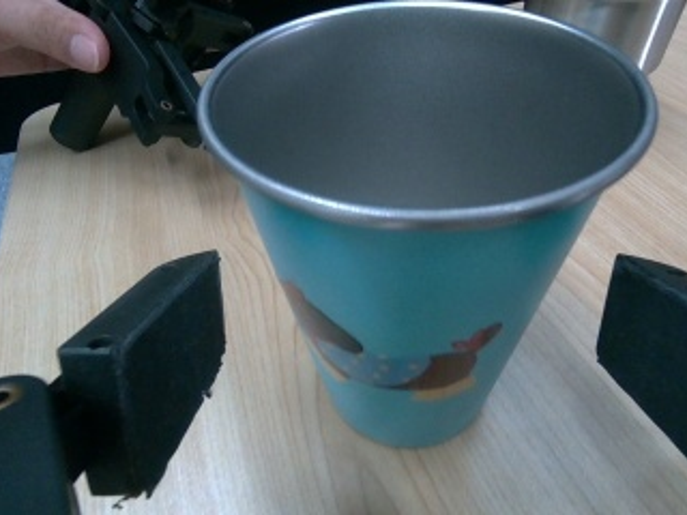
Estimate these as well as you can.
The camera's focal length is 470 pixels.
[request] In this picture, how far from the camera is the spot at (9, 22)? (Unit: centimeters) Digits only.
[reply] 20.5
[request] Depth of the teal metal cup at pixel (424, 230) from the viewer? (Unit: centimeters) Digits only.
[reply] 6.4
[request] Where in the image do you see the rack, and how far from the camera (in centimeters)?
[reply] Rack not visible.
